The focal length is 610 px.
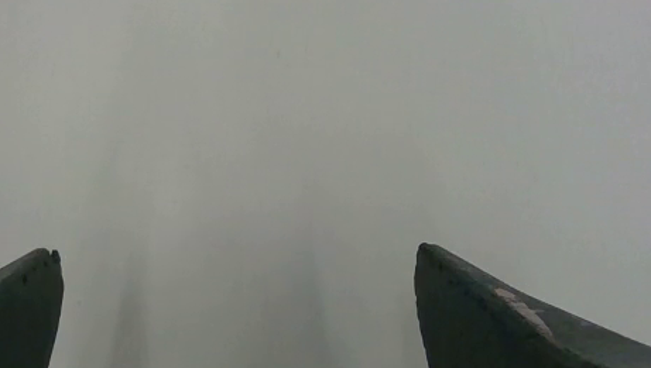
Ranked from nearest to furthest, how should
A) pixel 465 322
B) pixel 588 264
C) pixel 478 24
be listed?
pixel 465 322, pixel 588 264, pixel 478 24

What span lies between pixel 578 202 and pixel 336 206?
0.296 feet

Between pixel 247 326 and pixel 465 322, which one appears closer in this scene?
pixel 465 322

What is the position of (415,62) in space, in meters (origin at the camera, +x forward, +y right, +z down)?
(0.266, 0.037, -0.051)

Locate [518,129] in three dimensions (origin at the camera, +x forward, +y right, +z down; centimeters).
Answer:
(25.4, 7.5, -2.2)

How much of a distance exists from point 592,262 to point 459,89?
0.084 meters

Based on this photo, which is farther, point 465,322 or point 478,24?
point 478,24

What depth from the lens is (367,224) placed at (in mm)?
228

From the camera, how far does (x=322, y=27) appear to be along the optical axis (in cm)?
27.0

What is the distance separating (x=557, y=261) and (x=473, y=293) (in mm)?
125

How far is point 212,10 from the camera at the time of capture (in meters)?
0.269

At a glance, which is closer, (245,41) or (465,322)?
(465,322)

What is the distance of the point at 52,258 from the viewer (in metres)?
0.135

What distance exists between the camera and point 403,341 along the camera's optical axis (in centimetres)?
20.9

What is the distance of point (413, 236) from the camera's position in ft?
0.746

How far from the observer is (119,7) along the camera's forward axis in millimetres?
264

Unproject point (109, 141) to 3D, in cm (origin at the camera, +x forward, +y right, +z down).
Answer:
(23.2, -8.5, -1.7)

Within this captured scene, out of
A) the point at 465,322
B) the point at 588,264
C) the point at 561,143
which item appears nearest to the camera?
the point at 465,322

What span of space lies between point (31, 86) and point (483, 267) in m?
0.191

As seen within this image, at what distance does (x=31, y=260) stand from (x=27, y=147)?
0.120 m

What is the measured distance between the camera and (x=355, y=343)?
207 millimetres

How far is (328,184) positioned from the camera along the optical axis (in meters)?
0.234

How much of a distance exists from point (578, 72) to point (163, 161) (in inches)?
6.95
